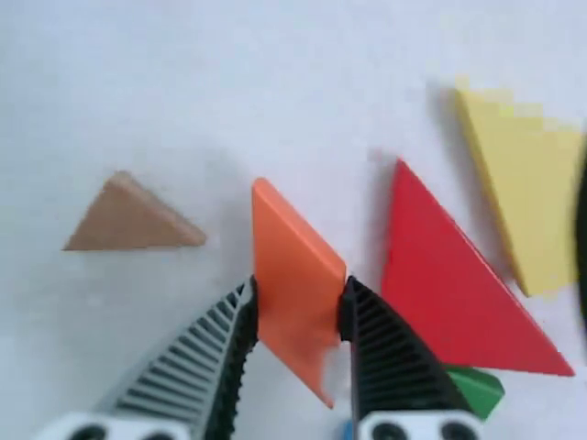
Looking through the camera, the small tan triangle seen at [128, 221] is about 13.9cm away.
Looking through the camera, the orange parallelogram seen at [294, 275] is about 12.8cm away.
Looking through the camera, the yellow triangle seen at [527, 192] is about 12.2cm away.
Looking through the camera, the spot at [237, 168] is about 13.7cm away.
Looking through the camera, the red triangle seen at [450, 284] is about 13.4cm away.
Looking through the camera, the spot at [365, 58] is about 12.1cm away.
